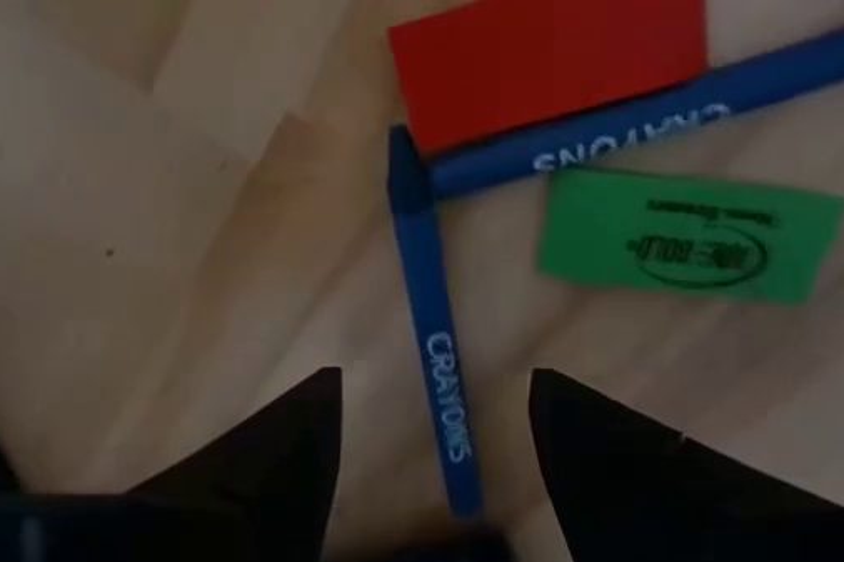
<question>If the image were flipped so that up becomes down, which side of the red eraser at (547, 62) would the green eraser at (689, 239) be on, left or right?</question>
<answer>right</answer>
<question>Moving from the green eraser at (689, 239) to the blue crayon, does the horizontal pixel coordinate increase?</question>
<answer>no</answer>
